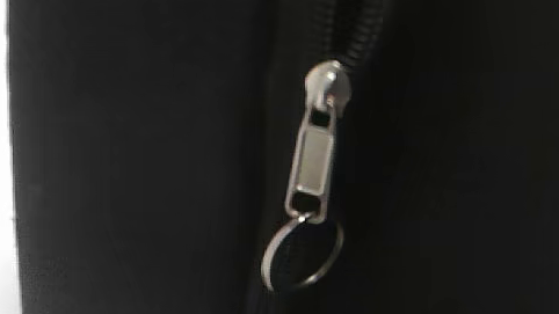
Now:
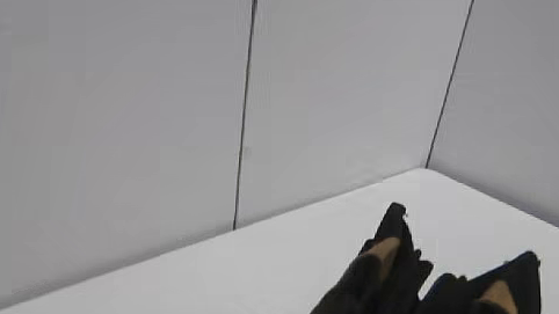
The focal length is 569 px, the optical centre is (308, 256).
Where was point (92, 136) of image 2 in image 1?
out of view
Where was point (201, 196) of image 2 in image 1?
out of view
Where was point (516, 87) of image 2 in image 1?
out of view
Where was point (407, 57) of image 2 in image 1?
out of view
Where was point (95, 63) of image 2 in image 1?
out of view
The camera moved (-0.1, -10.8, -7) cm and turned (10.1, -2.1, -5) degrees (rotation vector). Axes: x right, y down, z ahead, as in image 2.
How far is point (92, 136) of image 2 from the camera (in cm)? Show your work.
Same point in image 1: out of view, so can't triangulate
Estimated depth: about 44.3 cm
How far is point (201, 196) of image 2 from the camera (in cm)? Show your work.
Same point in image 1: out of view, so can't triangulate
Estimated depth: about 54.5 cm
